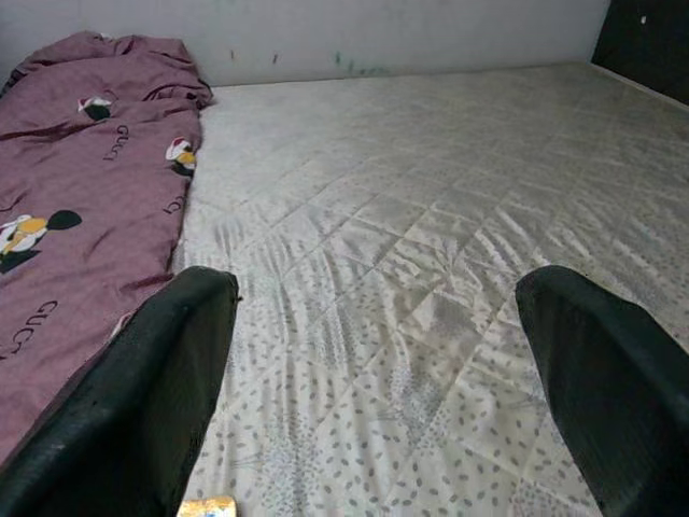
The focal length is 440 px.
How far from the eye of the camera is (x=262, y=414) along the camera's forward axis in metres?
0.457

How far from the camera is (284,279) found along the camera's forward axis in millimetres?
617

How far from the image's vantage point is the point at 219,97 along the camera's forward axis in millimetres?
1155

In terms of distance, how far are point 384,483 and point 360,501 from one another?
0.028 meters

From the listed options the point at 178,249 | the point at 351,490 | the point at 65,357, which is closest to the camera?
the point at 351,490

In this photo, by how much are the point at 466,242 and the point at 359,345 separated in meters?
0.268

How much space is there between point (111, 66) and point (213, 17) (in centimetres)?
29.1

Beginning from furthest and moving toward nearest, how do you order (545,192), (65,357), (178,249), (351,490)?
1. (545,192)
2. (178,249)
3. (65,357)
4. (351,490)

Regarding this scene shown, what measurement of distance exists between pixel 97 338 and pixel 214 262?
189 millimetres

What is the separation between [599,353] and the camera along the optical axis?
0.245 ft

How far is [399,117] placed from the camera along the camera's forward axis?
1066 millimetres

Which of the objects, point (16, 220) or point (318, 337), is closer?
point (318, 337)

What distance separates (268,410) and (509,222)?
1.629ft

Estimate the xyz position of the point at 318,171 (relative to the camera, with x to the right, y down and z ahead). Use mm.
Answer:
(-54, -160, 857)

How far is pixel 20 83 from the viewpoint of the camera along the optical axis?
0.983m

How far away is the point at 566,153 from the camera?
0.934 m

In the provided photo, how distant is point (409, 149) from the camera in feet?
3.071

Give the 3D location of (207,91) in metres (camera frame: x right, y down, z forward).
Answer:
(-0.344, -0.404, 1.086)

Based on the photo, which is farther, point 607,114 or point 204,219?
point 607,114

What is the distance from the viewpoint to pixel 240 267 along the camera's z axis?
2.090 feet

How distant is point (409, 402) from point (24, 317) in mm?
477

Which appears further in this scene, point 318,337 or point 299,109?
point 299,109

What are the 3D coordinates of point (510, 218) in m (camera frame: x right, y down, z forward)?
(0.278, -0.061, 0.740)
